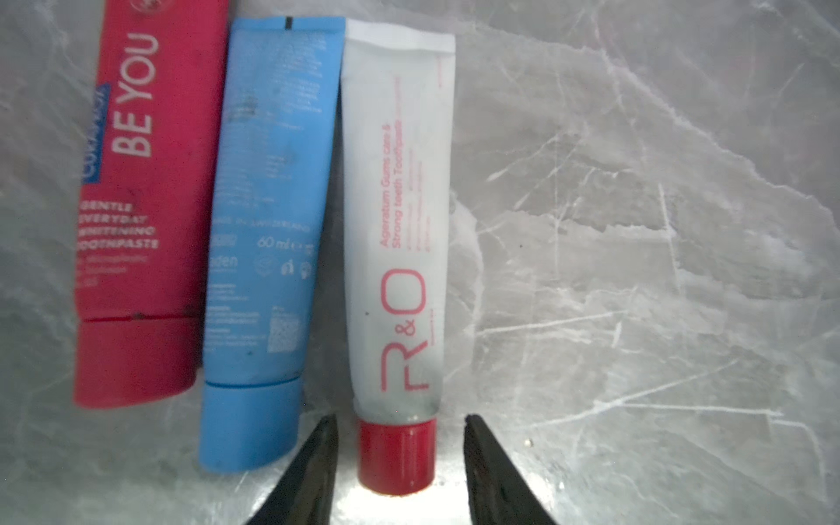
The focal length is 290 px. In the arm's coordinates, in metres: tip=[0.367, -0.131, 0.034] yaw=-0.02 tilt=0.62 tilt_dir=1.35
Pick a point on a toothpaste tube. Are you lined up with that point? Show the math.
Toothpaste tube: pixel (398, 66)
Spot straight below the gripper: (408, 429)
Error right in the image ≈ -0.004 m
Error up in the image ≈ 0.122 m
Image right, in the arm's axes = (cos(yaw), sin(yaw)) = (cos(-0.02), sin(-0.02)) = (1.000, -0.020)
Image up, in the arm's axes = (-sin(yaw), cos(yaw)) = (0.020, 1.000)
Move = error right × image right + error up × image up = -0.004 × (1.000, -0.020) + 0.122 × (0.020, 1.000) = (-0.002, 0.122) m
Goal = tip + move = (0.367, -0.131) + (-0.002, 0.122) = (0.365, -0.009) m
Distance to move = √((-0.002)² + 0.122²) = 0.122 m
Lined up (within 0.02 m)? 0.122 ≥ 0.02, so no
